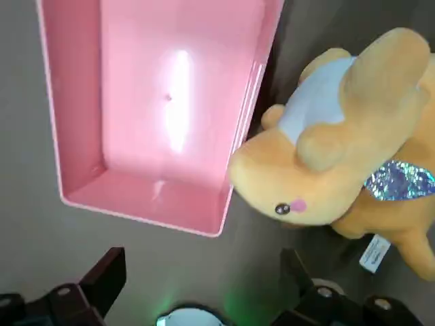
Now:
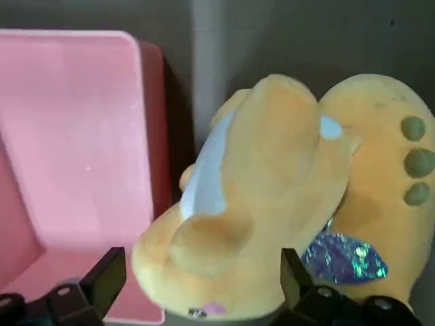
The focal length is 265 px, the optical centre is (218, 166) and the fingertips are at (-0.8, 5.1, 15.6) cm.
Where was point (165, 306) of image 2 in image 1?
[253, 202]
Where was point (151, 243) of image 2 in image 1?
[254, 151]
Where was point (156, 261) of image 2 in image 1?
[259, 163]
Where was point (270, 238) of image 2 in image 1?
[361, 153]
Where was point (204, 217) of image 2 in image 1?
[326, 124]
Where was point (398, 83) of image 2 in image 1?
out of view
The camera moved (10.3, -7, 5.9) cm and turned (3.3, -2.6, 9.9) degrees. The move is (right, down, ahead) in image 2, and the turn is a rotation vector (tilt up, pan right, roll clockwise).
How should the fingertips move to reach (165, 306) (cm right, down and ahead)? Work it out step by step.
In image 1: (253, 202)
Lens distortion: small
Corrected for the turn = (253, 202) rotated by (-3.3, 2.6, -9.9) degrees = (273, 210)
Disparity in x = 273 − 165 = 108 px
Pixels from centre = 273 − 218 = 55 px
Depth = (focal length × move right − pixels from centre × move ahead) / disparity = (265 × 10.3 − 55 × 5.9) / 108 = (2729.5 − 324.5) / 108 = 2405 / 108 = 22.3 cm
Right of the camera = (x − centre x) × depth / focal length = (165 − 218) × 22.3 / 265 = -4.5 cm
Down from the camera = (y − centre y) × depth / focal length = (306 − 166) × 22.3 / 265 = 11.8 cm
Offset = (right, down, depth) − fingertips = (-4.5, 11.8, 22.3) − (-0.8, 5.1, 15.6) = (-3.7, 6.7, 6.7) cm
Between the fingers? no
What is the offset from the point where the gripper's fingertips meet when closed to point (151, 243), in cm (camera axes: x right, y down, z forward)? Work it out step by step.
In image 1: (254, 151)
Lens distortion: small
Corrected for the turn = (254, 151) rotated by (-3.3, 2.6, -9.9) degrees = (264, 159)
Disparity in x = 264 − 151 = 113 px
Pixels from centre = 264 − 218 = 46 px
Depth = (focal length × move right − pixels from centre × move ahead) / disparity = (265 × 10.3 − 46 × 5.9) / 113 = (2729.5 − 271.4) / 113 = 2458.1 / 113 = 21.8 cm
Right of the camera = (x − centre x) × depth / focal length = (151 − 218) × 21.8 / 265 = -5.5 cm
Down from the camera = (y − centre y) × depth / focal length = (243 − 166) × 21.8 / 265 = 6.3 cm
Offset = (right, down, depth) − fingertips = (-5.5, 6.3, 21.8) − (-0.8, 5.1, 15.6) = (-4.7, 1.2, 6.2) cm
Between the fingers? no
